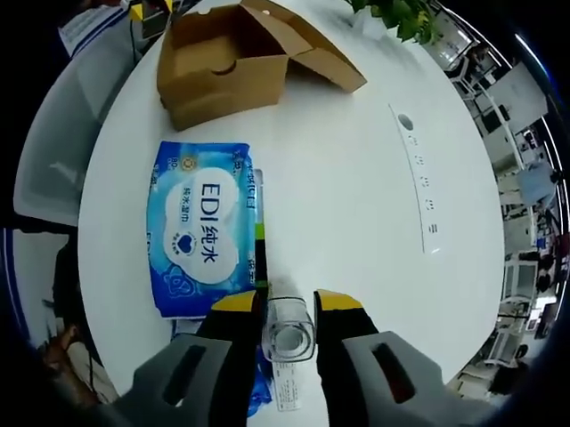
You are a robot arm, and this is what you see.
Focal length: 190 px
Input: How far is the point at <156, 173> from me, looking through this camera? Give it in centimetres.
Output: 16.2 cm.
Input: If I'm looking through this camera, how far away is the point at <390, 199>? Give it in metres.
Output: 0.243 m.
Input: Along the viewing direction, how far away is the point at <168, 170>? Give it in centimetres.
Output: 16.7 cm.
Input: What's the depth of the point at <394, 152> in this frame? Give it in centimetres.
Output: 26.4 cm.
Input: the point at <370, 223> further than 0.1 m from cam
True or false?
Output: True.
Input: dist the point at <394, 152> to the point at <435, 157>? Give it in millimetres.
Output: 131 mm.
